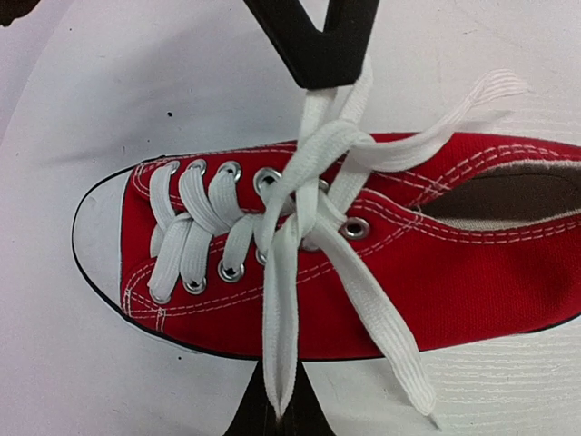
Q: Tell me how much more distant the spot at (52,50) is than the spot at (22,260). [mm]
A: ~117 millimeters.
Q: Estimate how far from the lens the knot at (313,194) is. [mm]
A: ~80 millimeters.
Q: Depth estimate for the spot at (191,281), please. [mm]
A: ~110 millimeters.
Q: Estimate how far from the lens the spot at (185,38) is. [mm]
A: ~212 millimeters.
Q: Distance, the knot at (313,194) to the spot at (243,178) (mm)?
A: ~28 millimeters.
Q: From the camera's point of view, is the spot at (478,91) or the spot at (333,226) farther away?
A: The spot at (478,91).
